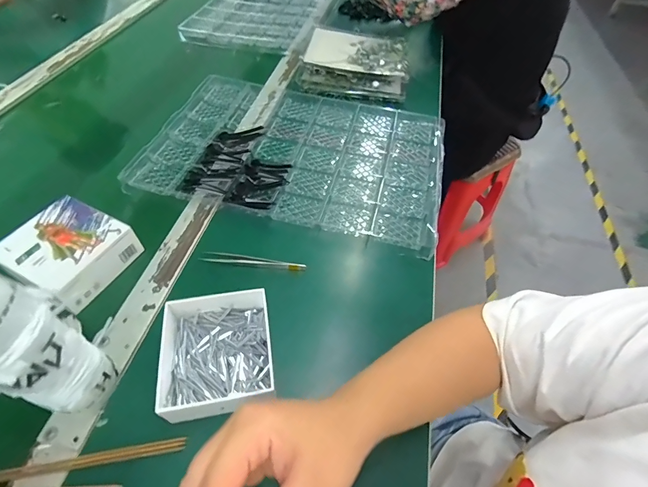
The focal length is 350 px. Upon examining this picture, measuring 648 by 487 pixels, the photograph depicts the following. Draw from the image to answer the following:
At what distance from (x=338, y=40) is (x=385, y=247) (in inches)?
20.57

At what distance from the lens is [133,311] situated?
1.260ft

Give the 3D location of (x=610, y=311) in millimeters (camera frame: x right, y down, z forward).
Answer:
(199, 47, 242)

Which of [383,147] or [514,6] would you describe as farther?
[514,6]

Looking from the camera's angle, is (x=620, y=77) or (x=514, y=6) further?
(x=620, y=77)

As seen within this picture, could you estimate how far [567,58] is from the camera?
6.267 feet

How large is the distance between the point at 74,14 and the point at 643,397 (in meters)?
1.466

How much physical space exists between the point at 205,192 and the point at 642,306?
461 millimetres

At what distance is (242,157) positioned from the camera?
1.707 ft

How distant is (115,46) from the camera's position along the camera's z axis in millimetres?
982

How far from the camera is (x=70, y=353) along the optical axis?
26.6 centimetres

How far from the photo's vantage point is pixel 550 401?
263 mm

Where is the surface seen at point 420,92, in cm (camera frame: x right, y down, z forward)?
(17.9, -28.1, 64.9)

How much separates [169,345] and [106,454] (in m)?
0.098

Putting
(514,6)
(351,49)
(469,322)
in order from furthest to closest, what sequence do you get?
1. (514,6)
2. (351,49)
3. (469,322)

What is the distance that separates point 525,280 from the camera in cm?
130.8

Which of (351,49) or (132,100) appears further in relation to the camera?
(132,100)

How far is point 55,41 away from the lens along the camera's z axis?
98.4 cm

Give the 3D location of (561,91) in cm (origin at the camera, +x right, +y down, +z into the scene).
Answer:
(129.6, -82.9, 189.6)

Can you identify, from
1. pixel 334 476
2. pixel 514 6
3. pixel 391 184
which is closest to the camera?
pixel 334 476

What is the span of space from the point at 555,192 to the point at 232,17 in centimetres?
149.5

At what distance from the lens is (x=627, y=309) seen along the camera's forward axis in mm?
234

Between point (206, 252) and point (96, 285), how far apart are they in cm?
12.4
